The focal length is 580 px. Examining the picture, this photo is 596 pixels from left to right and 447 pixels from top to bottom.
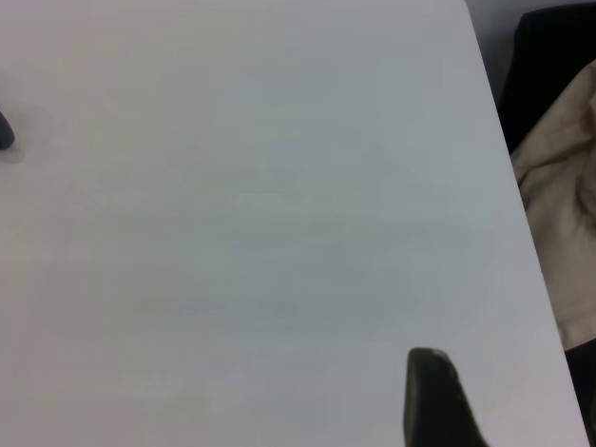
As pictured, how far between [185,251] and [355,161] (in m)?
0.20

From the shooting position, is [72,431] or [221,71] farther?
[221,71]

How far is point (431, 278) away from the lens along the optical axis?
531 millimetres

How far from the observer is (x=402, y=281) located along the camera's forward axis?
20.72 inches

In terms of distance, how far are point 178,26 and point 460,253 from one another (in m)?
0.41

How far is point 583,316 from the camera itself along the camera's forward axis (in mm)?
653

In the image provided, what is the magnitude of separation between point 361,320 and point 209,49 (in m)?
0.35

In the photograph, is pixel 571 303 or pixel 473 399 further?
pixel 571 303

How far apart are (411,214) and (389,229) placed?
0.03 meters

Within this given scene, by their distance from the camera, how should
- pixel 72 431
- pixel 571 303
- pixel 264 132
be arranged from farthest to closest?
pixel 571 303 > pixel 264 132 > pixel 72 431

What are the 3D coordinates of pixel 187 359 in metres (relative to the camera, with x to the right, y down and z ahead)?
(-0.090, 0.112, 0.474)

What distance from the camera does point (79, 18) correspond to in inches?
26.08

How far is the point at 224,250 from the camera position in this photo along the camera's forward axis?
1.733 ft

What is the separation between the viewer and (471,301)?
0.52 metres

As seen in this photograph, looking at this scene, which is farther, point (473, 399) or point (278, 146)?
point (278, 146)

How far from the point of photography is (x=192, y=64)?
642mm

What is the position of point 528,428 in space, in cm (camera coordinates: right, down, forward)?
(18.6, 16.5, 46.9)

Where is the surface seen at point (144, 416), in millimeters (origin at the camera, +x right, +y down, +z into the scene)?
(-119, 149, 449)

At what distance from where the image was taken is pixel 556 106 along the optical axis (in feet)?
2.45

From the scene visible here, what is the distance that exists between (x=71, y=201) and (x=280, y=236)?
0.20m

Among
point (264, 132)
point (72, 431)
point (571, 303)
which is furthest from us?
point (571, 303)

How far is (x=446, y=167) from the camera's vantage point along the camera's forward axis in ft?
1.96

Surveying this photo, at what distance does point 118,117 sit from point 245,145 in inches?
5.26
